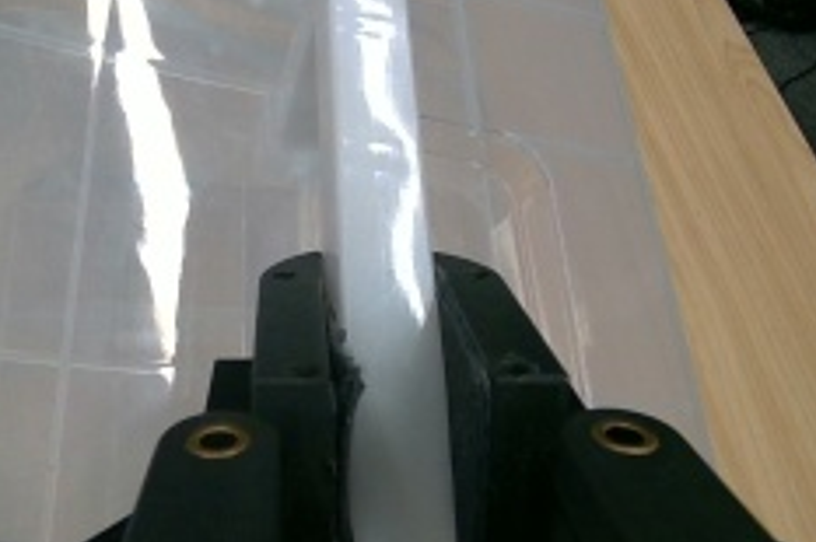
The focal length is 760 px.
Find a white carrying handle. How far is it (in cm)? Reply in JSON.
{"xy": [365, 124], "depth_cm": 11.1}
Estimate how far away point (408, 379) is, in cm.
8.9
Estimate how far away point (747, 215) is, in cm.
42.6
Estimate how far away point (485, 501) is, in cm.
7.8
